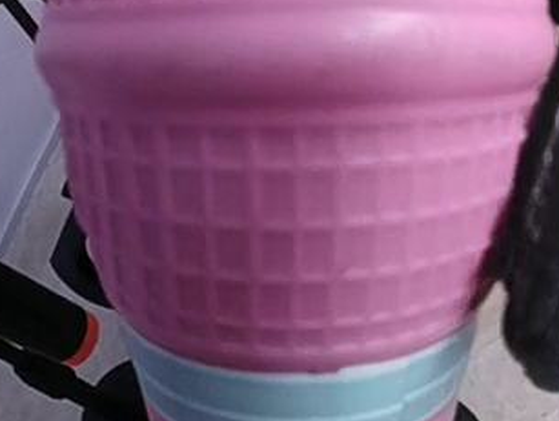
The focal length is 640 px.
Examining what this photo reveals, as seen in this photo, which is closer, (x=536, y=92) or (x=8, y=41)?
(x=536, y=92)

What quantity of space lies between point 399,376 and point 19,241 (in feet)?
2.201

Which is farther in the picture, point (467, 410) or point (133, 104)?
point (467, 410)

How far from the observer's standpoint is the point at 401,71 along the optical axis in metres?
0.044

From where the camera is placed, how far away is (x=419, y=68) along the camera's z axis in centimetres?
4.4

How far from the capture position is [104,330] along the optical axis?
1.808 ft

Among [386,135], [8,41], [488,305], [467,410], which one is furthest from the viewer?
[8,41]

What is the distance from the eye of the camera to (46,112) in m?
0.750

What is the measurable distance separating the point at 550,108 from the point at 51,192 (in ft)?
2.263

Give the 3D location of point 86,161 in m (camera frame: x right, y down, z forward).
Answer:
(-0.017, -0.004, 0.055)

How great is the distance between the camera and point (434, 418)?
2.38 inches

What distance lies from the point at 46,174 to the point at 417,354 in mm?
708

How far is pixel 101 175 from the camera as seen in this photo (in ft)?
0.178

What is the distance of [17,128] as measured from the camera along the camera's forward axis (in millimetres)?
710

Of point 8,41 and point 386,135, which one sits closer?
point 386,135

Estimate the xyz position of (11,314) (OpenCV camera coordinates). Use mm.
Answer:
(-130, 49, 290)

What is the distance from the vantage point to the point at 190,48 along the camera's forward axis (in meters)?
0.045

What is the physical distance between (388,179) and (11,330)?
0.289 meters

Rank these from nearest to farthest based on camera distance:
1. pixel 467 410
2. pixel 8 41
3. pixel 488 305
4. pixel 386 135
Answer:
pixel 386 135 → pixel 467 410 → pixel 488 305 → pixel 8 41

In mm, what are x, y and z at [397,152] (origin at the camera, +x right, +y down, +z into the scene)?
(9, -4, 46)

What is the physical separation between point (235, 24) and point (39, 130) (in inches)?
29.98

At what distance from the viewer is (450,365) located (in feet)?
0.192

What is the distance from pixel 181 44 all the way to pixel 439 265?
1.05 inches
